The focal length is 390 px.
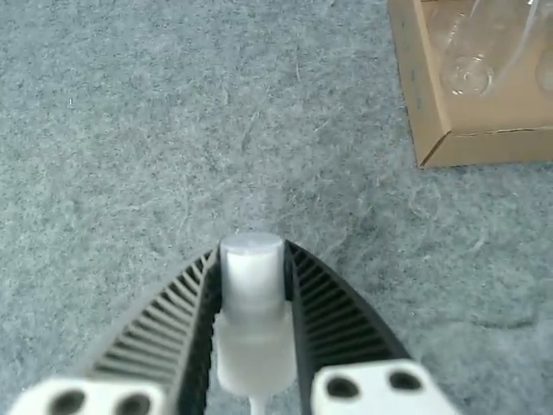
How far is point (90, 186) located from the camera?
0.282 metres

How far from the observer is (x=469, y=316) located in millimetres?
234

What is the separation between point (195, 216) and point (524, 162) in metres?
0.224

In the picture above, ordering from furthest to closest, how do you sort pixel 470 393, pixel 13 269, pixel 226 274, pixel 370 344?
1. pixel 13 269
2. pixel 470 393
3. pixel 226 274
4. pixel 370 344

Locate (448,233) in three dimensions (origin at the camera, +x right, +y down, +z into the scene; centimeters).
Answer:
(11.0, 1.4, 24.9)

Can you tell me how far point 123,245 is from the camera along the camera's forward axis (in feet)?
0.874

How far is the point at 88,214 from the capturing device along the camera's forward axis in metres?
0.276

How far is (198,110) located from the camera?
0.963 ft

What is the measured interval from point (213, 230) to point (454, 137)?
0.161 metres

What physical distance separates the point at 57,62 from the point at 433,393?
0.359m

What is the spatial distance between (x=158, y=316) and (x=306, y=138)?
0.669 feet

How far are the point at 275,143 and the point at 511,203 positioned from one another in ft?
0.528

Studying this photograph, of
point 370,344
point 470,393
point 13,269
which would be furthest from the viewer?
point 13,269

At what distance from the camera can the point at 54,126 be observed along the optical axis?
0.301 metres

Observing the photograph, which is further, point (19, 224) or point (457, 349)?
point (19, 224)

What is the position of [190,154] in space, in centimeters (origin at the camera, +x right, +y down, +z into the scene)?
(-6.1, -4.0, 28.2)

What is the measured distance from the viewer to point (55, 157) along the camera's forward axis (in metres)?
0.293

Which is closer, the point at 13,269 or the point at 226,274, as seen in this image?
the point at 226,274

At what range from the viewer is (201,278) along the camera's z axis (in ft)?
0.374

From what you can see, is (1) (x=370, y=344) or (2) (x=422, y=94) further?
(2) (x=422, y=94)

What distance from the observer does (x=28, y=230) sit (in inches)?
10.89

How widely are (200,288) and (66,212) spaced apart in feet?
0.694

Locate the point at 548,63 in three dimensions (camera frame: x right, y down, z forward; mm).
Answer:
(199, -107, 283)
